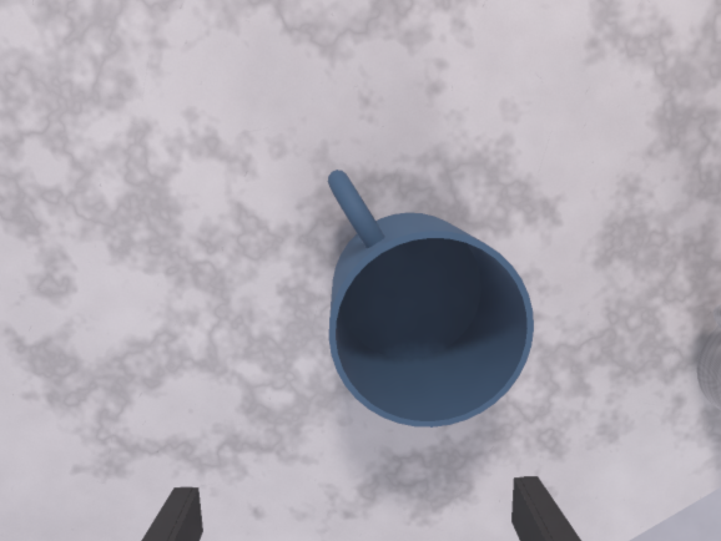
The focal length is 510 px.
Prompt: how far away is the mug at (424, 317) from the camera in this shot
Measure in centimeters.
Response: About 30.2cm

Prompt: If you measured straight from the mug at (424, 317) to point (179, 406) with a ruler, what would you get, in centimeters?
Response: About 16.1cm

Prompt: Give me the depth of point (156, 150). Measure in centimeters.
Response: About 28.1cm

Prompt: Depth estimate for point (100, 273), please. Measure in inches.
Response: About 11.6in

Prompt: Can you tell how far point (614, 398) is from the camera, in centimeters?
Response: About 32.2cm

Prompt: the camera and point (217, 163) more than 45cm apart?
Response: No

